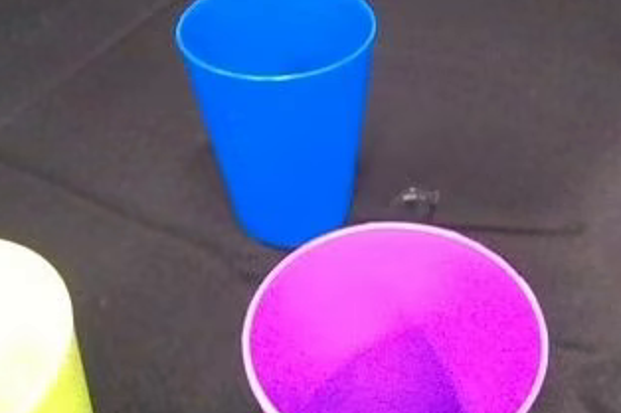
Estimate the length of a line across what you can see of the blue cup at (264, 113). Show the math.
Real span ≈ 5.8 cm
Edge pixels: (206, 134), (369, 78)
Span in the image = sqrt((369 - 206)^2 + (134 - 78)^2) = 172 px
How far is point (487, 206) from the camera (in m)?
0.310
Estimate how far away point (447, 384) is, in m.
0.210
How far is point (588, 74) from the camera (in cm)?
37.9
